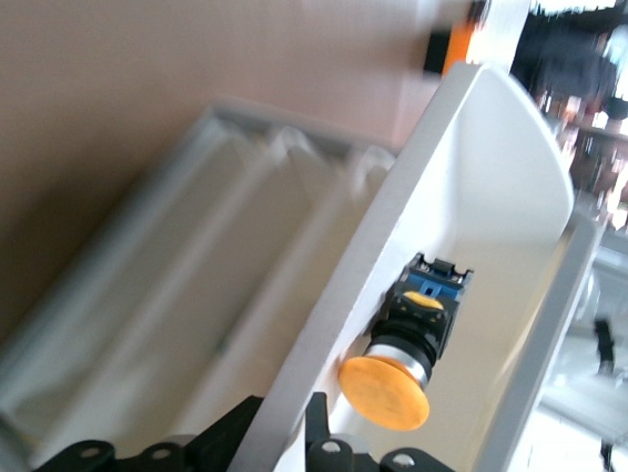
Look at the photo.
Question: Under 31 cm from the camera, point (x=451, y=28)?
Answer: No.

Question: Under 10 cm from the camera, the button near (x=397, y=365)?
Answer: No.

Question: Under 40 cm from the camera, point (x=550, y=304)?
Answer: Yes.

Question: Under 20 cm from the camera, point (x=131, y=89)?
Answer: No.

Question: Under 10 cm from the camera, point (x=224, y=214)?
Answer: No.

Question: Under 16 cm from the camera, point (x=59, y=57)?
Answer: No.

